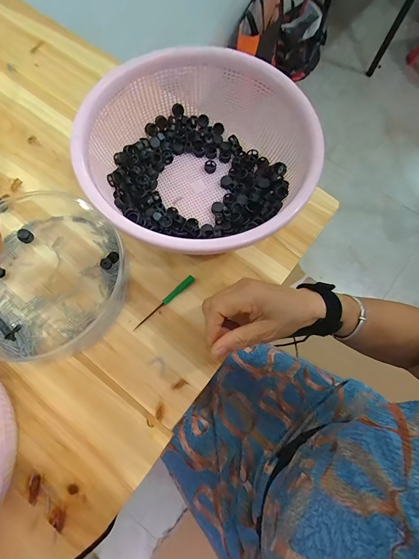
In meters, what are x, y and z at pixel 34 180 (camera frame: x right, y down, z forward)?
(-0.253, -0.143, 0.427)

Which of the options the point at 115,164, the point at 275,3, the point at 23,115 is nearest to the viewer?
the point at 115,164

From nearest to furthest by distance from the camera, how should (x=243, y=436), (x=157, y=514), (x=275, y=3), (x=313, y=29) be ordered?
(x=243, y=436)
(x=157, y=514)
(x=275, y=3)
(x=313, y=29)

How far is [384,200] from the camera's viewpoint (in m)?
1.30

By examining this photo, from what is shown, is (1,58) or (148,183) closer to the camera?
(148,183)

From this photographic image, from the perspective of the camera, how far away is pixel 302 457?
0.40m

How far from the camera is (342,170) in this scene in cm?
133.5

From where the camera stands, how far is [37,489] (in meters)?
0.31

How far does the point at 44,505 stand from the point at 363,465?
1.049 feet

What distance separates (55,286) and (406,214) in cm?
142.9

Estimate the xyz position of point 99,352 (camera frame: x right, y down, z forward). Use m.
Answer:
(-0.133, 0.088, 0.358)

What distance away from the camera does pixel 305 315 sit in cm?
30.8

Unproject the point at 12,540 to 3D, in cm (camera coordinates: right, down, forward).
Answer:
(-19.9, 26.4, 29.8)

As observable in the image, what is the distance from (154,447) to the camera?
12.98 inches

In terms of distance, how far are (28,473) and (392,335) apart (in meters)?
0.45

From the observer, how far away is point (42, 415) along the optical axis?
0.34 meters

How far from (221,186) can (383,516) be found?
1.271 ft

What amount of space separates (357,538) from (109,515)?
245 millimetres

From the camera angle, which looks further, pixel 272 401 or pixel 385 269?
pixel 385 269

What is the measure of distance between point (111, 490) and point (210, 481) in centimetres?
25.0

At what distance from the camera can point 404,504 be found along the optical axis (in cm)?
19.5

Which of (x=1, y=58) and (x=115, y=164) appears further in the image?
(x=1, y=58)

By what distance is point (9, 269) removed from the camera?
1.260ft
